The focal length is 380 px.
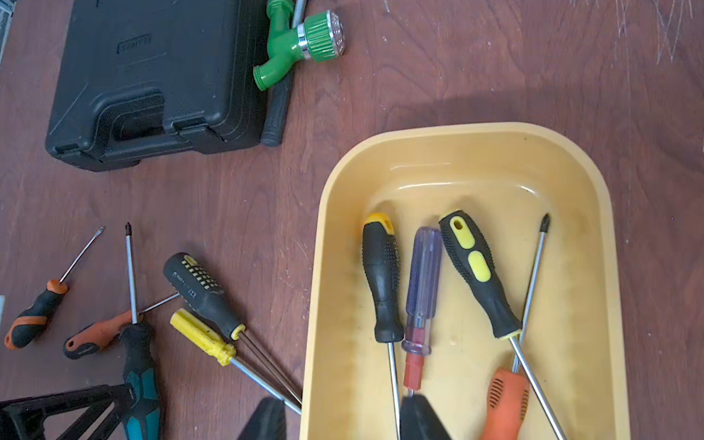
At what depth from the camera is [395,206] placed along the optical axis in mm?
298

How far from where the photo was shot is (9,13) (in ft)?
2.163

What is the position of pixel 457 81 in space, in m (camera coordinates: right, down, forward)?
(0.086, -0.107, 0.307)

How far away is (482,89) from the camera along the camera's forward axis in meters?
0.299

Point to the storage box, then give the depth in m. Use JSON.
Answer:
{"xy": [604, 201], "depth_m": 0.197}

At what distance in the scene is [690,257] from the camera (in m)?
0.236

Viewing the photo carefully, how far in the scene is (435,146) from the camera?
9.76 inches

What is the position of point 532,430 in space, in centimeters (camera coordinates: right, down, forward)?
(11.2, 12.2, 24.2)

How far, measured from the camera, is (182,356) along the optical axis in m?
0.346

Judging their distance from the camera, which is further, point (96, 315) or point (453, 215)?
point (96, 315)

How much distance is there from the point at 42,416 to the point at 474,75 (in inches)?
15.39

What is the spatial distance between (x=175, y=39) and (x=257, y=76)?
8.9 centimetres

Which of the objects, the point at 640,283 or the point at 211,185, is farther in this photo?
the point at 211,185

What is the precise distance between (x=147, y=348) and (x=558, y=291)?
1.130ft

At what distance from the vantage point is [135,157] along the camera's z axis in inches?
14.68

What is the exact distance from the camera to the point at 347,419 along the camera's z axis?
269mm

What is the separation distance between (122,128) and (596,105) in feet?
1.416
